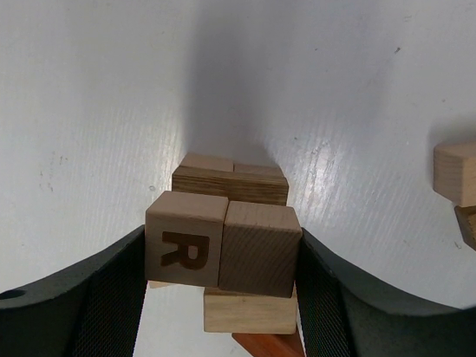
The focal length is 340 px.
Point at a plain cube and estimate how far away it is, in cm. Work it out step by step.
Position in the image: (259, 248)
Endpoints: (255, 293), (265, 205)
Apparent size = √((265 - 255)² + (293 - 205)²) = 89 px
Physical size ≈ 3.7 cm
Distance from the camera = focal length · physical size / apparent size = 340 · 3.7 / 89 = 14.1 cm
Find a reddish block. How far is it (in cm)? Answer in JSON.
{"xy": [273, 356], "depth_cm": 22.8}
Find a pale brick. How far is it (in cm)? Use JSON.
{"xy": [251, 311], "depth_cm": 21.4}
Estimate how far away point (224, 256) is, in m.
0.133
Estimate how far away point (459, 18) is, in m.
0.185
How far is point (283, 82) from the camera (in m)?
0.197
